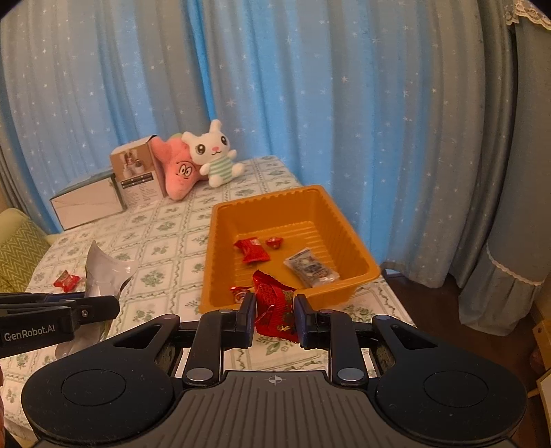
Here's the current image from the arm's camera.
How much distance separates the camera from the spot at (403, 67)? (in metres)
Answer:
About 0.697 metres.
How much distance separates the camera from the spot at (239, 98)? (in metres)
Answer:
About 0.769 metres.
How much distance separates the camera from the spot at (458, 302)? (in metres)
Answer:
About 1.079 metres.
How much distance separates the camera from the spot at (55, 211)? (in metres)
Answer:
About 0.627 metres.
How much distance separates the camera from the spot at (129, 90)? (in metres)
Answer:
About 0.758 metres.
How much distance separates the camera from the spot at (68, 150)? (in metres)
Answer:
About 0.895 metres.
